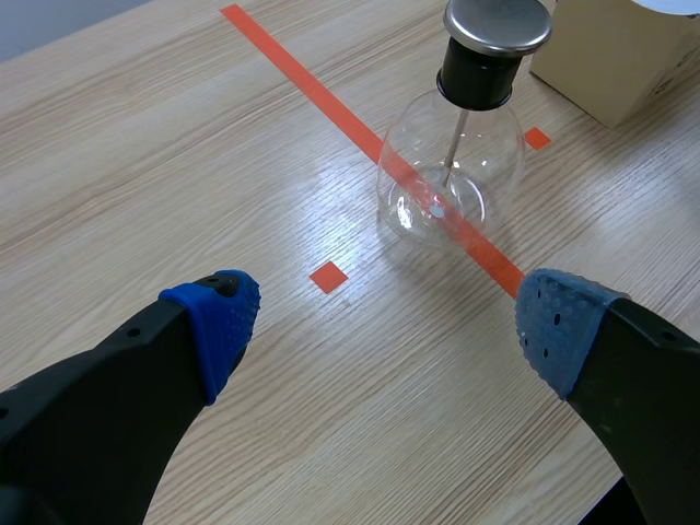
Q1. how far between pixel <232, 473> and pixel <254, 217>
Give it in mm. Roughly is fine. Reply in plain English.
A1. The vector from pixel <232, 473> to pixel <254, 217> has a length of 179mm.

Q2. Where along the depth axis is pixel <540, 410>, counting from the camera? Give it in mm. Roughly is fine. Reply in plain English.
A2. The range from the camera to pixel <540, 410> is 262mm.

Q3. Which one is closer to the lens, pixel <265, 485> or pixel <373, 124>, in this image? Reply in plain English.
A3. For pixel <265, 485> versus pixel <373, 124>, closer to the camera is pixel <265, 485>.

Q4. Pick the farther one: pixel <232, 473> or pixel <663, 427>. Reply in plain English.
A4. Between pixel <232, 473> and pixel <663, 427>, the greater distance from the camera belongs to pixel <232, 473>.

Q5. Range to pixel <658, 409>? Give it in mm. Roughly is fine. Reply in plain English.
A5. Along the camera's viewing axis, pixel <658, 409> is 77mm out.

